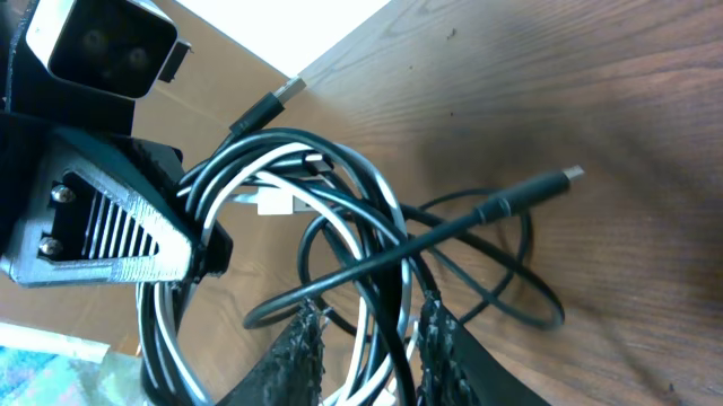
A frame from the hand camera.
**Question:** Give me the depth of pixel column 188, row 255.
a: 0.128 meters
b: 0.074 meters
**Answer:** a: 0.128 meters

**Question:** Quick one: depth of pixel column 721, row 280?
a: 0.150 meters
b: 0.088 meters
**Answer:** a: 0.150 meters

**Question:** Kindly provide the distance between pixel column 721, row 280 and pixel column 488, row 174.
a: 0.212 meters
b: 0.149 meters
**Answer:** b: 0.149 meters

**Question:** Pixel column 499, row 126 or pixel column 269, row 86, farther from camera?
a: pixel column 269, row 86
b: pixel column 499, row 126
**Answer:** a: pixel column 269, row 86

**Question:** Note to self: check how much farther pixel column 351, row 71 is from the camera than pixel column 601, row 137.
a: 0.942 meters
b: 0.286 meters
c: 0.426 meters
d: 0.633 meters
**Answer:** c: 0.426 meters

